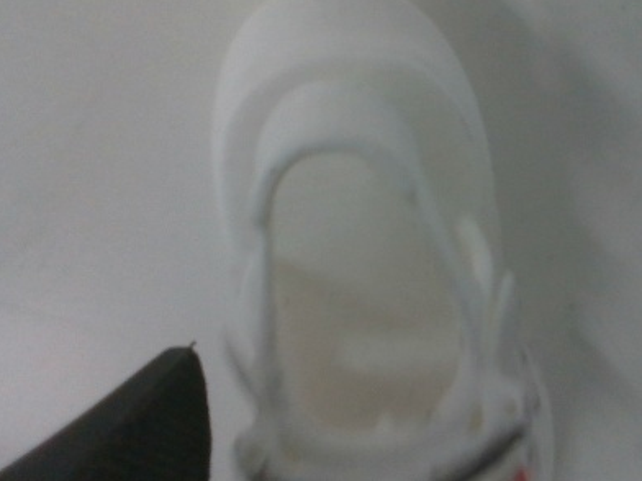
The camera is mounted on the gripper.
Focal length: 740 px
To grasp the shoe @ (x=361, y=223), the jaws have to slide left.
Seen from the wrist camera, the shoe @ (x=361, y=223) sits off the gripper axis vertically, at 1.4 cm up.
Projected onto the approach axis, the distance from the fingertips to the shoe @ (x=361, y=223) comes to 3.4 cm.
